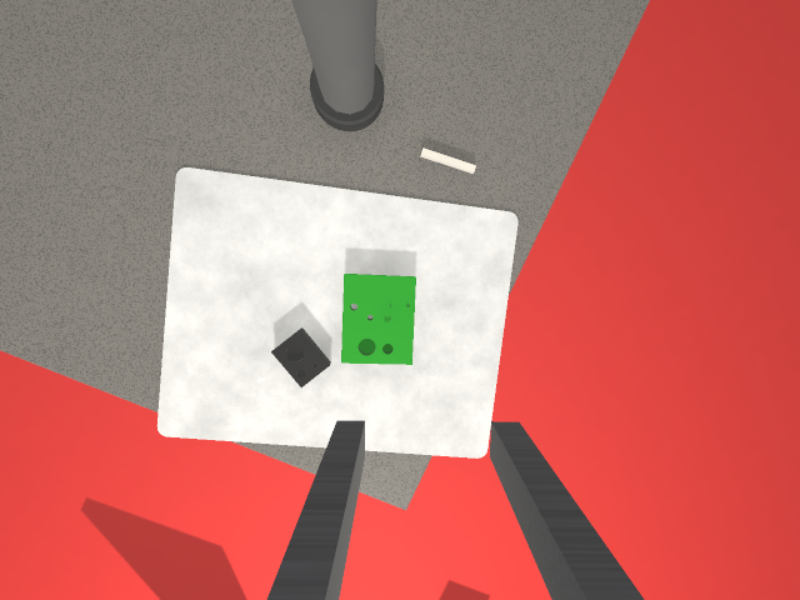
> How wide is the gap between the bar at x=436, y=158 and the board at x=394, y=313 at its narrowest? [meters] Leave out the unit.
0.153
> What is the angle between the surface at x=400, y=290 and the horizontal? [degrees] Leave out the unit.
0
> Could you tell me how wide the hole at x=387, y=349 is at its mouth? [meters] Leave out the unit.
0.014
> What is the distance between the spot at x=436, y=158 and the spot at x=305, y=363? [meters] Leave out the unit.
0.312
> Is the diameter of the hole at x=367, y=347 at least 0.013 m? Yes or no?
yes
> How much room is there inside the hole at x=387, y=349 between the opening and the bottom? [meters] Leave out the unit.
0.014
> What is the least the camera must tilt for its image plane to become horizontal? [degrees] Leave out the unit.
6
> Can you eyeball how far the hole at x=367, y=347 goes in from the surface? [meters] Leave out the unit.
0.012
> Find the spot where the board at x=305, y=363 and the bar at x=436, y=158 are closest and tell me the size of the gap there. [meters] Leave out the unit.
0.272
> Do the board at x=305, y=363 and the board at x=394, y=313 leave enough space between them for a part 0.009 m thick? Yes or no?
yes
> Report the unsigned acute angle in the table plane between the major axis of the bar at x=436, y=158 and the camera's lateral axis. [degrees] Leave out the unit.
16
